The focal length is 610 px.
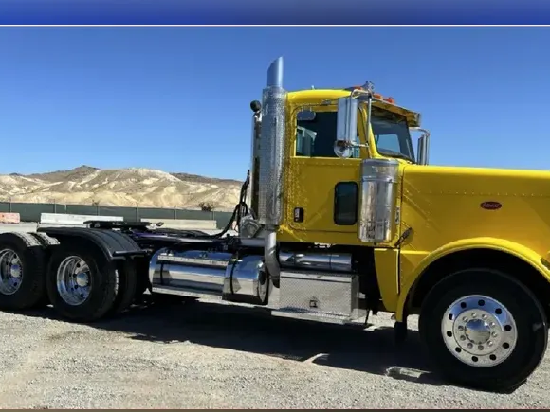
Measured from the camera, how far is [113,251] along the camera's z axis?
24.1 feet

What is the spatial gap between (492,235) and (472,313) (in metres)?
0.76

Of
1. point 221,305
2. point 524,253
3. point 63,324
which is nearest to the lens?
point 524,253

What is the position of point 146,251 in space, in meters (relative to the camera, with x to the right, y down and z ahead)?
(-1.64, 0.58, 7.78)

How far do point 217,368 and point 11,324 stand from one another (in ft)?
10.2

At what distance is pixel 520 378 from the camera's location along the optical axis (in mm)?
5068

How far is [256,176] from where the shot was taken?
21.8 feet

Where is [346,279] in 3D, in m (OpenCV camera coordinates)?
(0.71, 0.73, 6.00)

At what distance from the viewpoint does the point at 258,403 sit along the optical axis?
4.68 metres

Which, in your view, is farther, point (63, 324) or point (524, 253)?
point (63, 324)

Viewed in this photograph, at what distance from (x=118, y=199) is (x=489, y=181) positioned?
72.3m

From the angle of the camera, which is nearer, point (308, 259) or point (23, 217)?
point (308, 259)

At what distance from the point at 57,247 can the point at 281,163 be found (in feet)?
11.1

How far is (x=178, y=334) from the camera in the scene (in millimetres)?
6949

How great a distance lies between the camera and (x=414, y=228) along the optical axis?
227 inches

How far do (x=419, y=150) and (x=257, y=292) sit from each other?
244 centimetres

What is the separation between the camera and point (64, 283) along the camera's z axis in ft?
25.3

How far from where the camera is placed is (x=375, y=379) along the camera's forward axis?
213 inches

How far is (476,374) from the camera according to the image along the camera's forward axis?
518 centimetres

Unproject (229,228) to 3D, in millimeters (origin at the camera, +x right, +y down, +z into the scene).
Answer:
(-548, 277, 7409)

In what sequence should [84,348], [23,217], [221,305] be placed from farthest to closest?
1. [23,217]
2. [221,305]
3. [84,348]

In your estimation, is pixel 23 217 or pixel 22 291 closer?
pixel 22 291

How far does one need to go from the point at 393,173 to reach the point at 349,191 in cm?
50
